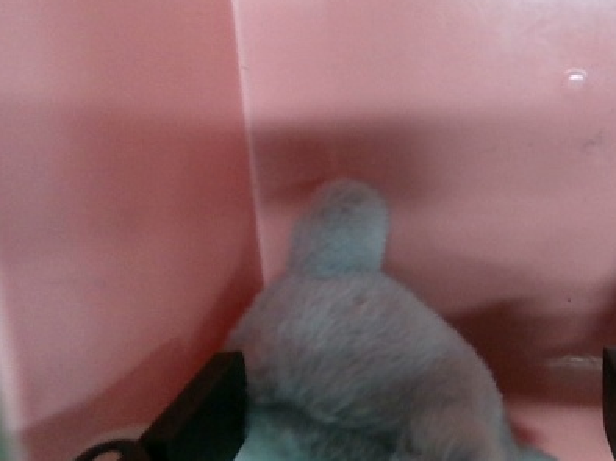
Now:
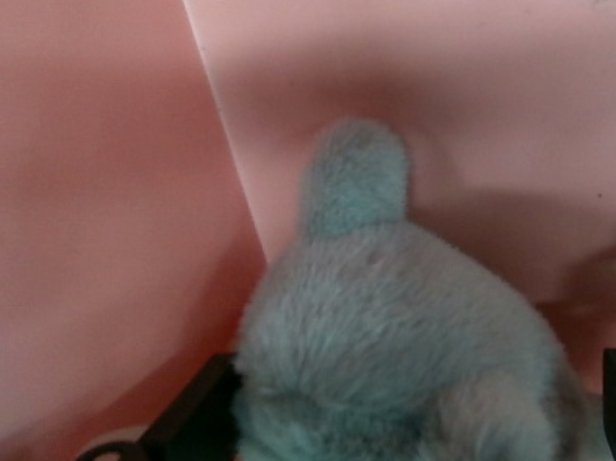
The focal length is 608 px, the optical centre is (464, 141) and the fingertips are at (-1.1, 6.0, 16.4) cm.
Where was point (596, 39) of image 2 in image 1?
[581, 174]
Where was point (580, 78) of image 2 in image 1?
[565, 203]
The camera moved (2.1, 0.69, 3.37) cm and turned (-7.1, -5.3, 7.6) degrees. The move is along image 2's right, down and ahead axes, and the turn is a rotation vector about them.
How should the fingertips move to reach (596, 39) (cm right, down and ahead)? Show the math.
In image 1: (581, 174)
Lens distortion: small
Without the rotation = (581, 174) rotated by (7.1, 5.3, -7.6) degrees = (639, 79)
Parallax in x = 639 - 596 = 43 px
Pixels from centre = 639 - 464 = 175 px
Depth = (focal length * move right - pixels from centre * move ahead) / parallax = (608 * 2.1 - 175 * 3.37) / 43 = (1276.8 - 589.75) / 43 = 687.05 / 43 = 16.0 cm
Right of the camera = (x - centre x) * depth / focal length = (596 - 464) * 16.0 / 608 = 3.5 cm
Down from the camera = (y - centre y) * depth / focal length = (39 - 141) * 16.0 / 608 = -2.7 cm
From the fingertips = (right, down, depth) - fingertips = (3.5, -2.7, 16.0) - (-1.1, 6.0, 16.4) = (4.6, -8.7, -0.4) cm
Would closing now pinch that exact spot? no
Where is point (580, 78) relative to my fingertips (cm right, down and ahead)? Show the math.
In image 1: (565, 203)
Lens distortion: small
Without the rotation = (565, 203) rotated by (7.1, 5.3, -7.6) degrees = (626, 110)
Parallax in x = 626 - 580 = 46 px
Pixels from centre = 626 - 464 = 162 px
Depth = (focal length * move right - pixels from centre * move ahead) / parallax = (608 * 2.1 - 162 * 3.37) / 46 = (1276.8 - 545.94) / 46 = 730.86 / 46 = 15.9 cm
Right of the camera = (x - centre x) * depth / focal length = (580 - 464) * 15.9 / 608 = 3.0 cm
Down from the camera = (y - centre y) * depth / focal length = (78 - 141) * 15.9 / 608 = -1.6 cm
From the fingertips = (right, down, depth) - fingertips = (3.0, -1.6, 15.9) - (-1.1, 6.0, 16.4) = (4.1, -7.6, -0.5) cm
Would closing now pinch that exact spot? no
